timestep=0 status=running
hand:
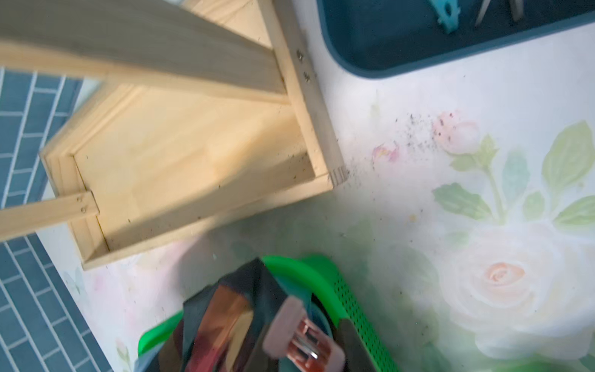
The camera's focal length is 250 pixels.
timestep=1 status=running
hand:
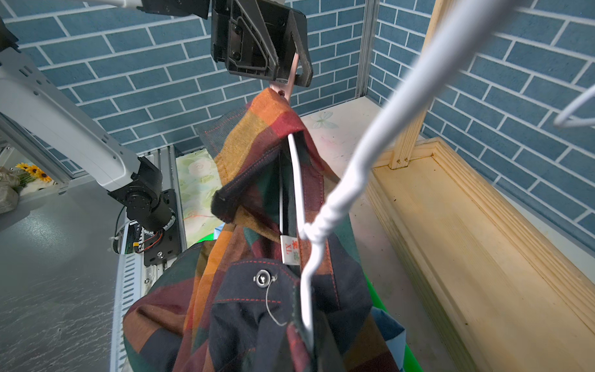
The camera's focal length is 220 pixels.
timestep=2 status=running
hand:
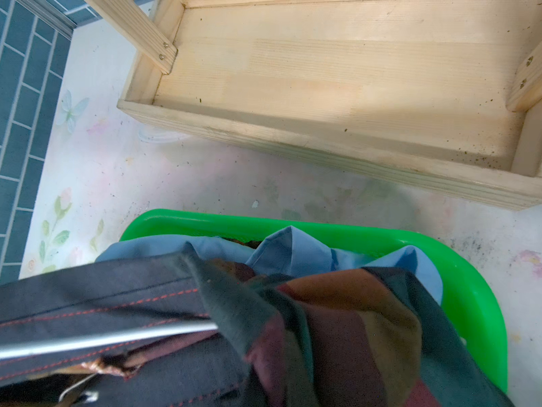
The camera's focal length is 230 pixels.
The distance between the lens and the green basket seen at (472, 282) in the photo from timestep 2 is 16 centimetres.
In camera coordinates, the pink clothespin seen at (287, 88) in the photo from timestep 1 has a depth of 22 centimetres.
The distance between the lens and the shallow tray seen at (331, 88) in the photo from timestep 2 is 32 centimetres.
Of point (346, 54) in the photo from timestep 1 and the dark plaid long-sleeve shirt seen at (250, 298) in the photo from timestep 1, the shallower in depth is the dark plaid long-sleeve shirt seen at (250, 298) in the photo from timestep 1.
